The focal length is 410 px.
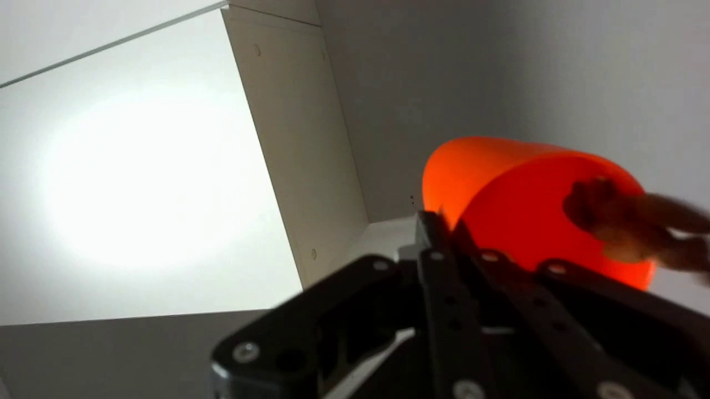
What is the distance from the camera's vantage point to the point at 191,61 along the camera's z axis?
18.12 inches

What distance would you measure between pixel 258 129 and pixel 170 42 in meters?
0.137

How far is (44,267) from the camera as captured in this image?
0.655m

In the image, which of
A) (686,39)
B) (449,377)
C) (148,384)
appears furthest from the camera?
(148,384)

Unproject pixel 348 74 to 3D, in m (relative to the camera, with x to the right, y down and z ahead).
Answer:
(-0.017, -0.228, 0.734)

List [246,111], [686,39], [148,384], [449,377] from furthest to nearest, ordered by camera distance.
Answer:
[148,384], [686,39], [246,111], [449,377]

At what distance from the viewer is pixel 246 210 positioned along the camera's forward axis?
503 millimetres

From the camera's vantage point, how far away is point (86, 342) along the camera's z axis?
3.637 ft

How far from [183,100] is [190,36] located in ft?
0.234

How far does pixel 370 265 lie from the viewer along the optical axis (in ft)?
0.389

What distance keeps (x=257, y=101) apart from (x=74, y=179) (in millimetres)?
308

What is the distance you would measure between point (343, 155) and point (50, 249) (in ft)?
1.601

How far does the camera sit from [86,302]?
2.140ft

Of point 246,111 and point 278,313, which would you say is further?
point 246,111

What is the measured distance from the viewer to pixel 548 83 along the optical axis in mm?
651

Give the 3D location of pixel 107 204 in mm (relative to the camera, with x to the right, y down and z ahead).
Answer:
(-350, 6, 569)

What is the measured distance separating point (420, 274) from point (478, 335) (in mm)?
35

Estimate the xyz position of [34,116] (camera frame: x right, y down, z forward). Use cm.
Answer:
(-44.1, -11.6, 55.6)

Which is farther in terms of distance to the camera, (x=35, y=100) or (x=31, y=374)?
(x=31, y=374)

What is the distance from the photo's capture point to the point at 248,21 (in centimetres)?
49.5

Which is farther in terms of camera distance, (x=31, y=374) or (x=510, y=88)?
(x=31, y=374)

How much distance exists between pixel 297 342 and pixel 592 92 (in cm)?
69.7

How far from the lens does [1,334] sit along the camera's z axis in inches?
47.22
